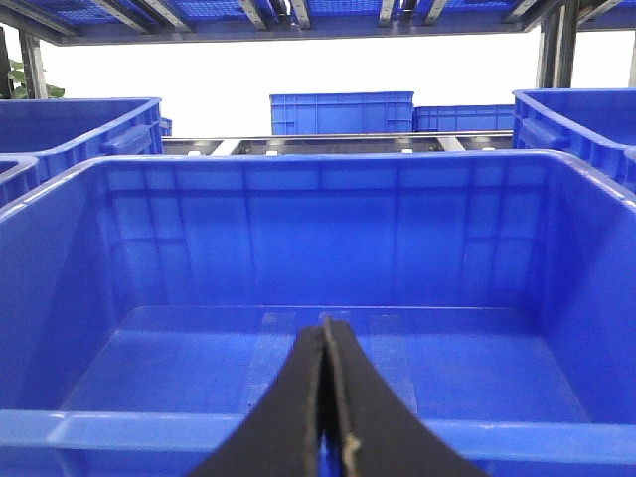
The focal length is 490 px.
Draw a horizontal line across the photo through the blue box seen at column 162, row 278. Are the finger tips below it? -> Yes.
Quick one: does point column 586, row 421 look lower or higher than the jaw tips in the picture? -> Point column 586, row 421 is lower in the picture.
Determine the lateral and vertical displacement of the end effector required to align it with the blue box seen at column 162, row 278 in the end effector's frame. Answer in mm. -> Move the gripper 153 millimeters to the left and 145 millimeters down.
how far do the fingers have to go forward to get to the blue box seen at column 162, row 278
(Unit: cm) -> Estimated 34 centimeters.
